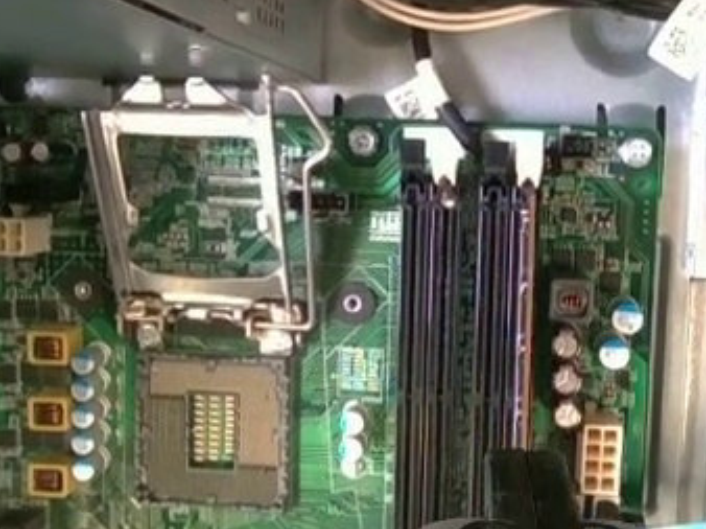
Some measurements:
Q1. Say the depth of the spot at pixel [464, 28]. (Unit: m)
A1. Somewhere near 0.211 m.

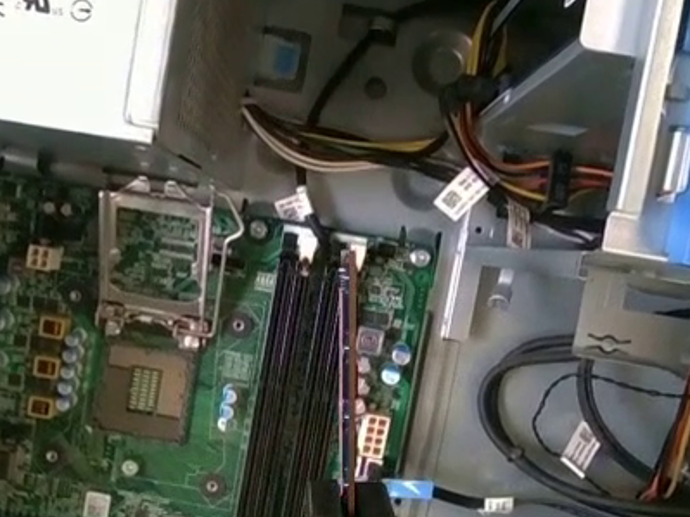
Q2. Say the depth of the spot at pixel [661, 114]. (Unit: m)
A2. Somewhere near 0.157 m.

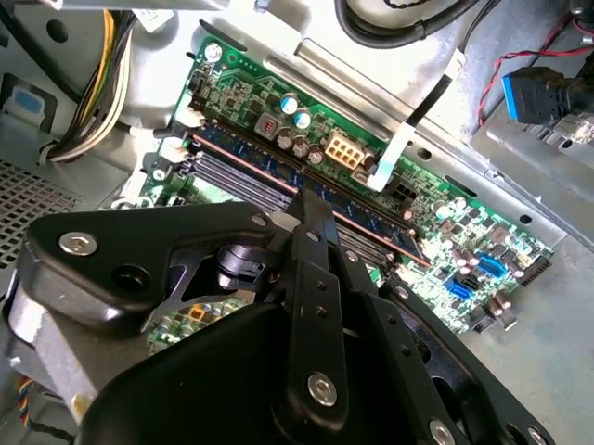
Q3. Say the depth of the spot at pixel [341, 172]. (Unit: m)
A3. Somewhere near 0.202 m.

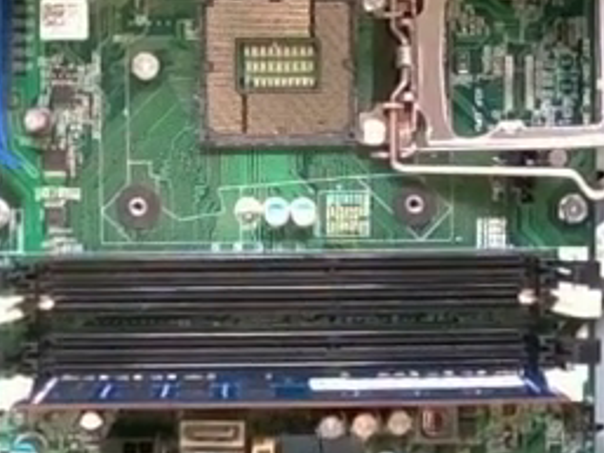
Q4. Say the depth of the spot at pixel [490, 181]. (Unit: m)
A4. Somewhere near 0.254 m.

